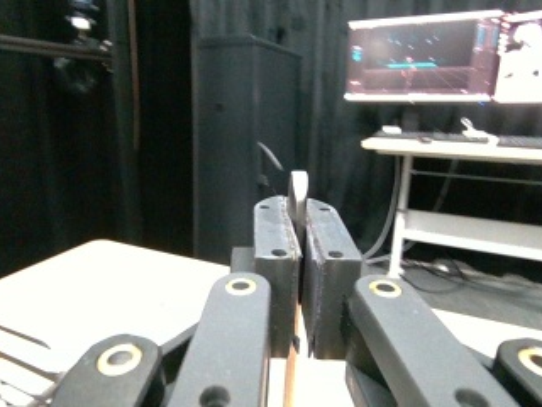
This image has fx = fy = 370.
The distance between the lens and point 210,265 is 0.616 meters.
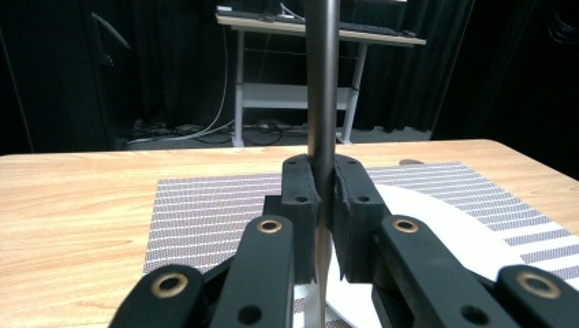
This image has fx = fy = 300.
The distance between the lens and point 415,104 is 2.368 meters.
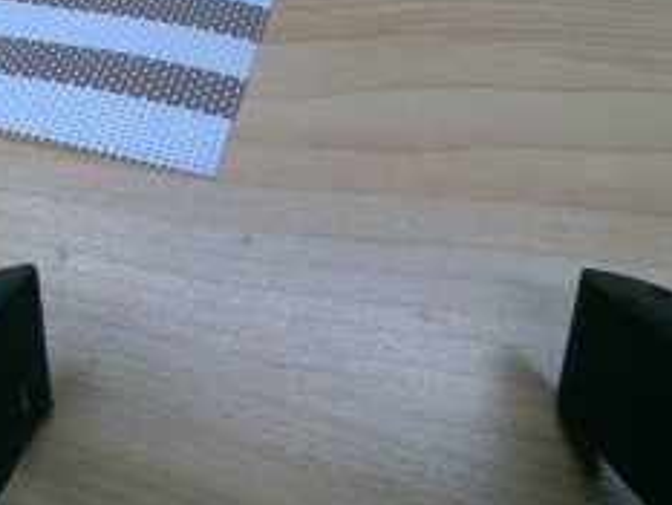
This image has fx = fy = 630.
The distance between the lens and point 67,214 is 0.112 meters.
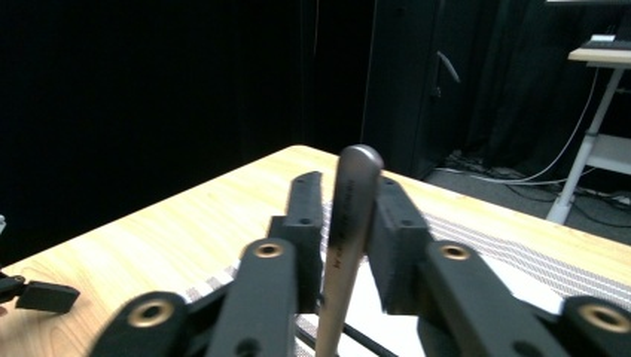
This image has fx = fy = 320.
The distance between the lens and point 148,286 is 0.327 meters.
